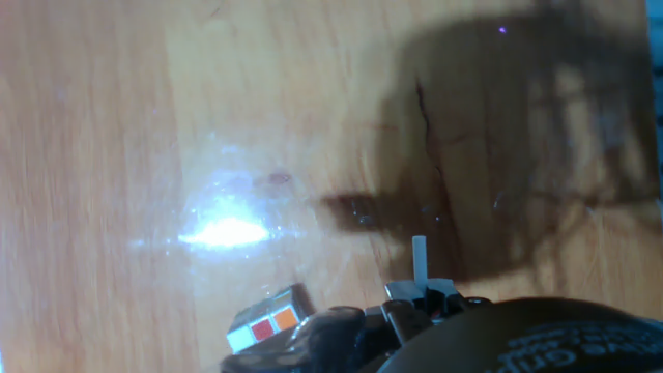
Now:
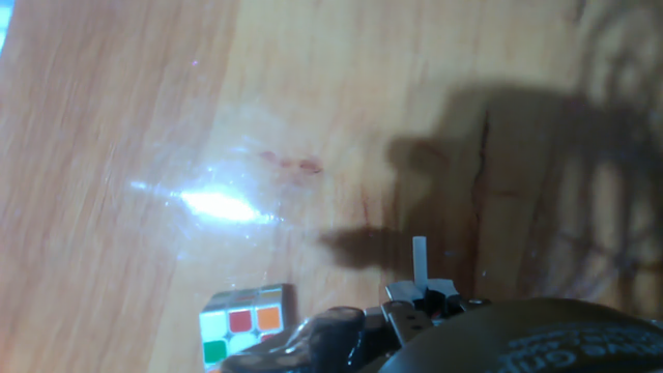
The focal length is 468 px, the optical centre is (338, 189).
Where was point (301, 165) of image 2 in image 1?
[271, 179]
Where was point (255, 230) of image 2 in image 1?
[251, 248]
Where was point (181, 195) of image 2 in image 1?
[177, 241]
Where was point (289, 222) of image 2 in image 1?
[278, 231]
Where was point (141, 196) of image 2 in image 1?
[143, 254]
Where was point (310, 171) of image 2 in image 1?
[280, 182]
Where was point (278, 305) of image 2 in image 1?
[289, 306]
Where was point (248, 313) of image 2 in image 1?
[267, 321]
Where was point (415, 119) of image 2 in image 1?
[356, 104]
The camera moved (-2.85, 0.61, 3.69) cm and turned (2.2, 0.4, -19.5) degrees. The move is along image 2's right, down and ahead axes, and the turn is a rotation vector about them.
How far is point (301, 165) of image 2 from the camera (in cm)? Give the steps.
In image 1: (271, 179)
Lens distortion: small
With the camera's turn undone = (271, 179) rotated by (-2.2, -0.4, 19.5) degrees = (272, 174)
Disparity in x = 272 - 301 = -29 px
Pixels from centre = 272 - 338 = -66 px
Depth = (focal length · move right - pixels from centre · move ahead) / disparity = (468 · (-2.85) - (-66) · 3.69) / (-29) = (-1333.8 - (-243.54)) / (-29) = -1090.26 / (-29) = 37.6 cm
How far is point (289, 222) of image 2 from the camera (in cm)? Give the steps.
In image 1: (278, 231)
Lens distortion: small
With the camera's turn undone = (278, 231) rotated by (-2.2, -0.4, 19.5) degrees = (261, 226)
Disparity in x = 261 - 289 = -28 px
Pixels from centre = 261 - 338 = -77 px
Depth = (focal length · move right - pixels from centre · move ahead) / disparity = (468 · (-2.85) - (-77) · 3.69) / (-28) = (-1333.8 - (-284.13)) / (-28) = -1049.67 / (-28) = 37.5 cm
